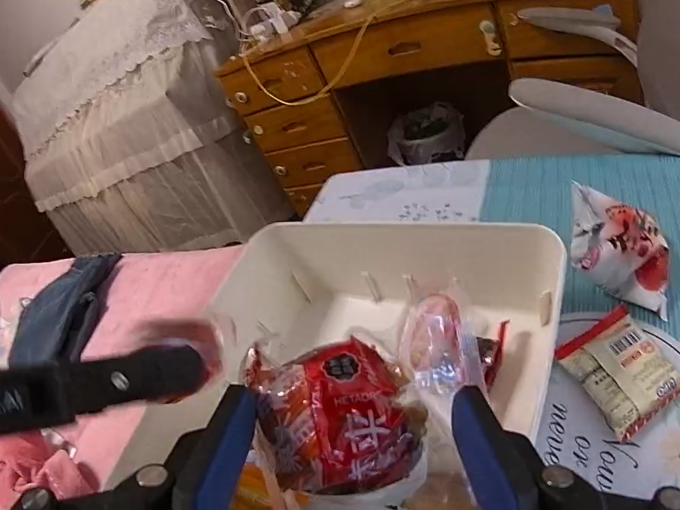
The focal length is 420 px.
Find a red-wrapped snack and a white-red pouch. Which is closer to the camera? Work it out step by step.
Red-wrapped snack: pixel (351, 422), depth ≈ 11.2 cm
White-red pouch: pixel (623, 250), depth ≈ 24.2 cm
Comparison: 11.2 < 24.2
Closer to the camera: red-wrapped snack
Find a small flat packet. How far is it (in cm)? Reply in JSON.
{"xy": [626, 371], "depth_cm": 23.1}
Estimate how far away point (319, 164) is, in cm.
133.9
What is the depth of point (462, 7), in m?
0.803
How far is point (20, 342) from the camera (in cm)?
78.9
